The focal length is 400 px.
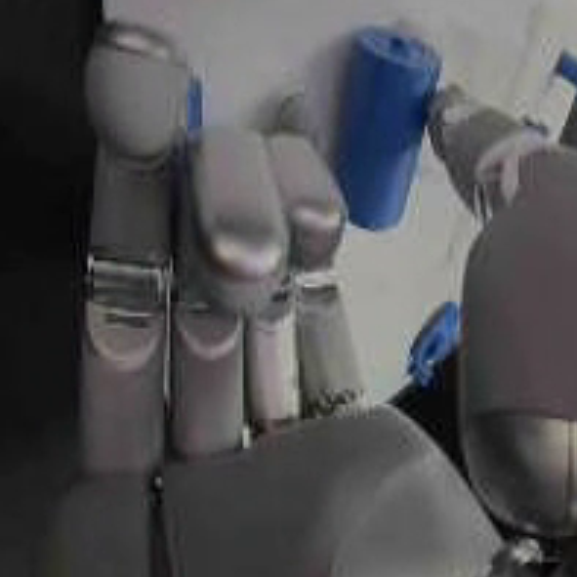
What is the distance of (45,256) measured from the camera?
4.84 inches

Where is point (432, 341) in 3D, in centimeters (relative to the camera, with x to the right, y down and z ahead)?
(12.9, 4.2, 34.8)

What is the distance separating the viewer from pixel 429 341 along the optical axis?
1.127 feet

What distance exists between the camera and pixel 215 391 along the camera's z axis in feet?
0.299

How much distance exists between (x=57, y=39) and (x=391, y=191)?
0.125 meters

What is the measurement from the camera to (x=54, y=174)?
110 mm

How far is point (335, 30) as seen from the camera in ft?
0.412

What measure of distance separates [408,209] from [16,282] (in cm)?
19.2

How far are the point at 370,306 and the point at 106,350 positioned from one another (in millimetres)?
201

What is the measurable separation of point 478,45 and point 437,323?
0.218m

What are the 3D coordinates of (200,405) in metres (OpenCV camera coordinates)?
(-0.020, 0.022, 0.092)

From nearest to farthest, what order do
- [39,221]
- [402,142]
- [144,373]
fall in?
[144,373] < [39,221] < [402,142]

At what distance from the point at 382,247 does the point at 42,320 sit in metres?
0.174

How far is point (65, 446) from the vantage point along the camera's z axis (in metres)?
0.179

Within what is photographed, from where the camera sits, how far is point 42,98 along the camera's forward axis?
0.095 metres

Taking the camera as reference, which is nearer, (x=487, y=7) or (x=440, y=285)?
(x=487, y=7)

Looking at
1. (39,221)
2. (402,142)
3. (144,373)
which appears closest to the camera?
(144,373)

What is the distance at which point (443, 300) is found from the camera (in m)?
0.339

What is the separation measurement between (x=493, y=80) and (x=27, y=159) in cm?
22.2

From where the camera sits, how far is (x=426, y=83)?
0.418 ft

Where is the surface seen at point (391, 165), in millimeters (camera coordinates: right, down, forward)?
(39, -38, 146)

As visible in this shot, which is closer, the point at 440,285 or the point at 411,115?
the point at 411,115

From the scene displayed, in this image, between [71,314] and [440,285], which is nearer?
[71,314]
